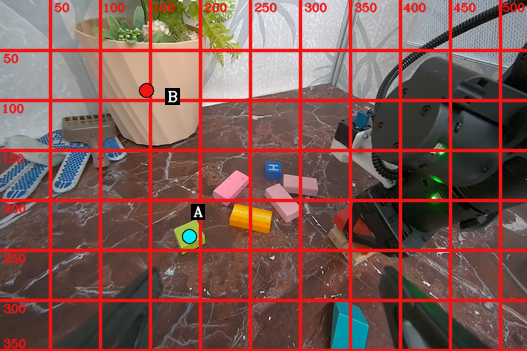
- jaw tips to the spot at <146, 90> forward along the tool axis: 0.30 meters
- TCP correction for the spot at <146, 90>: 0.20 meters to the left / 0.01 meters up
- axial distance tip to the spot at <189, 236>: 0.15 meters
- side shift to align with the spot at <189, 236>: 0.10 meters to the left
